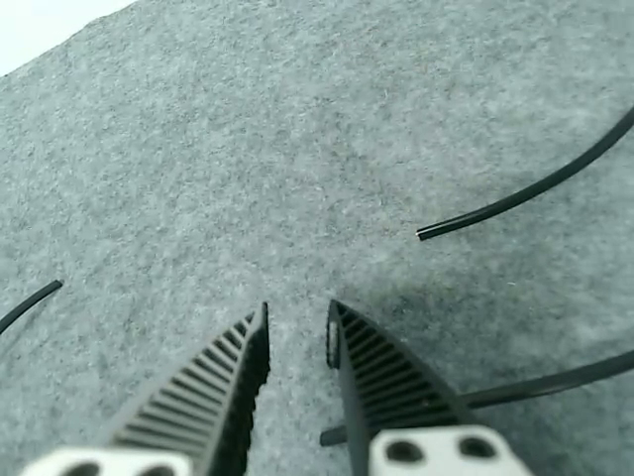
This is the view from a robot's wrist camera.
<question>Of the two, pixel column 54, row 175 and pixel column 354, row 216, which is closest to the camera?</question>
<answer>pixel column 354, row 216</answer>
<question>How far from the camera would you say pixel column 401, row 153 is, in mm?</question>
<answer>189 mm</answer>
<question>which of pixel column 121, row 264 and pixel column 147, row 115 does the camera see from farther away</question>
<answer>pixel column 147, row 115</answer>
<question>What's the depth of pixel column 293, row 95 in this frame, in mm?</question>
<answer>221 mm</answer>
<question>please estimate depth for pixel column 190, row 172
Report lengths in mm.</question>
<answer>222 mm</answer>
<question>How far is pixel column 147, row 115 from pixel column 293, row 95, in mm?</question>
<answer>87 mm</answer>
